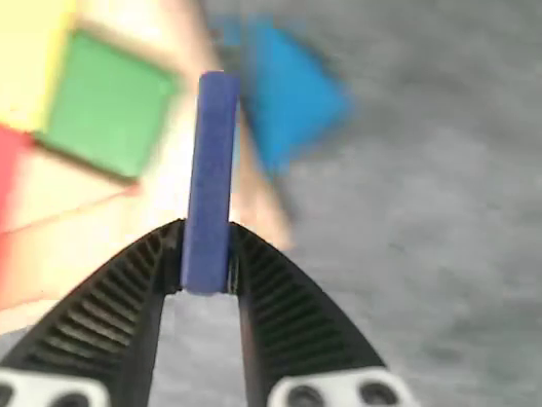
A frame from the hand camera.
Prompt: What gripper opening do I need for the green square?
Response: Approx. 3.5 cm

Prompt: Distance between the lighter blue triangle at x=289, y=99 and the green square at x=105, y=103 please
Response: Approx. 5.7 cm

